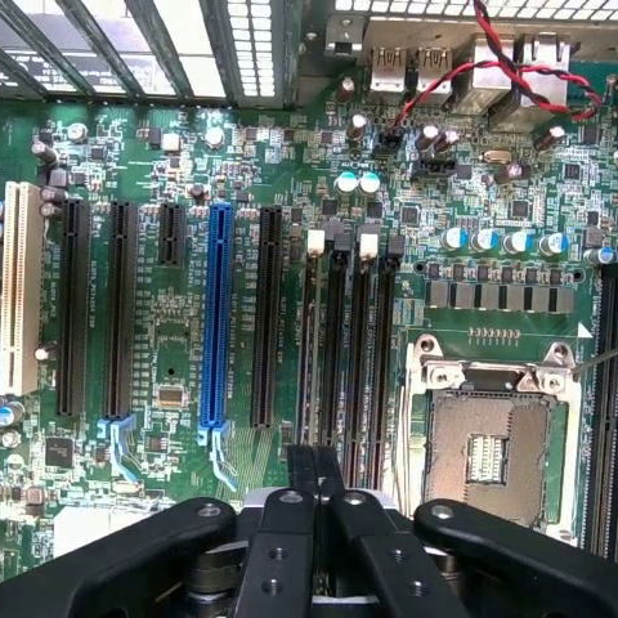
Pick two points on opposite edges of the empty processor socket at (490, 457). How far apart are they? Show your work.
Actual size ≈ 4.8 cm
Opposite edges: (431, 452), (543, 462)
Size in pixels = sqrt((543 - 431)^2 + (462 - 452)^2) = 112 px
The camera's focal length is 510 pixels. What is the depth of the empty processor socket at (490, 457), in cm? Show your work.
Distance from the camera = focal length * actual size / size in pixels = 510 * 4.8 / 112 = 21.9 cm
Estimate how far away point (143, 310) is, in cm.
21.6
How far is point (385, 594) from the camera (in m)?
0.074
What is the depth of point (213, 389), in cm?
20.9
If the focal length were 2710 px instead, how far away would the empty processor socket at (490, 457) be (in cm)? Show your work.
Distance from the camera = focal length * actual size / size in pixels = 2710 * 4.8 / 112 = 116.1 cm
